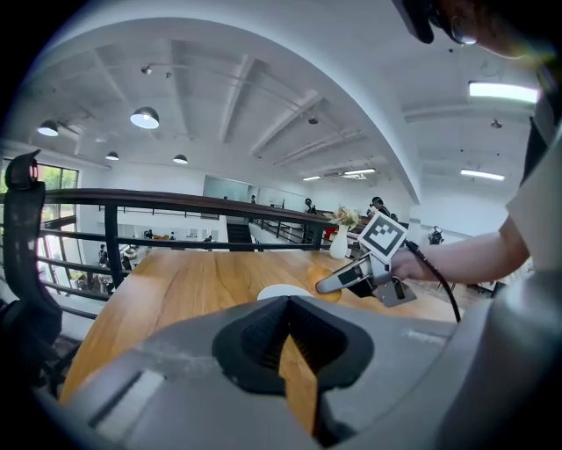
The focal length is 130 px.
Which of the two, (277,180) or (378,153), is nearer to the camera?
(378,153)

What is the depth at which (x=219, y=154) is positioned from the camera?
4.888m

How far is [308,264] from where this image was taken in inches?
23.64

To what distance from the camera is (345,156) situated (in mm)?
4039

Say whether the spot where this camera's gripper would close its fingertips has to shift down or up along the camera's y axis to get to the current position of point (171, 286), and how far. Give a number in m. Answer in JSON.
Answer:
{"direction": "down", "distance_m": 0.098}

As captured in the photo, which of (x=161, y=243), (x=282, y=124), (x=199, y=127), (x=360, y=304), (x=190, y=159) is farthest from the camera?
(x=190, y=159)

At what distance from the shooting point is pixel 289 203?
549.7cm

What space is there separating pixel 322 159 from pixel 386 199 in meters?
2.817

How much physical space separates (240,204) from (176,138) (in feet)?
20.286

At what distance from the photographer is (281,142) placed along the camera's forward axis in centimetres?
425.9

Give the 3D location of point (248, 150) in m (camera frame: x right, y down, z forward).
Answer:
(-1.525, -3.370, 5.320)

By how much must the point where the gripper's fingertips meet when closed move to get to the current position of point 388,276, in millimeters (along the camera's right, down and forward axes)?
(162, 27, 62)

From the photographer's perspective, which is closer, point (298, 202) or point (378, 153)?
point (378, 153)

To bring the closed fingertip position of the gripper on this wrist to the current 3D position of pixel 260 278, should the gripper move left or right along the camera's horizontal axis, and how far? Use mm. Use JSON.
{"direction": "left", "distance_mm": 79}

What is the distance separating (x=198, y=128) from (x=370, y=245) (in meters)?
5.953

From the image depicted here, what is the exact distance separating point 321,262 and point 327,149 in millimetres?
4492

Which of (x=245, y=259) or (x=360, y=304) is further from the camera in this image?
(x=245, y=259)

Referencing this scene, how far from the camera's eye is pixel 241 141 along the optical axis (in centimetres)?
463.0

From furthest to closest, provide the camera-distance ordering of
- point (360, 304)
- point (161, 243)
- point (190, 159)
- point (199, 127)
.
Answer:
point (190, 159)
point (199, 127)
point (161, 243)
point (360, 304)

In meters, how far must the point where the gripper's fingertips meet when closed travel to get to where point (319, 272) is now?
0.167

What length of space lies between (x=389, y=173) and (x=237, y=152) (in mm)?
6075

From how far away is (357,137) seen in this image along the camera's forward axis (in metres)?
2.738

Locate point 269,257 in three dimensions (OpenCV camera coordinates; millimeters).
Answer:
(-62, 144, 608)

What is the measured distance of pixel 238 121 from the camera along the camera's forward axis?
11.527ft

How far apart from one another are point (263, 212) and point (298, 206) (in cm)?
495.0

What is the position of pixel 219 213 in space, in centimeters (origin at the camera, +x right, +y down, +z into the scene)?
(-30.6, -6.4, 60.3)

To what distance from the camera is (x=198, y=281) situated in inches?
12.28
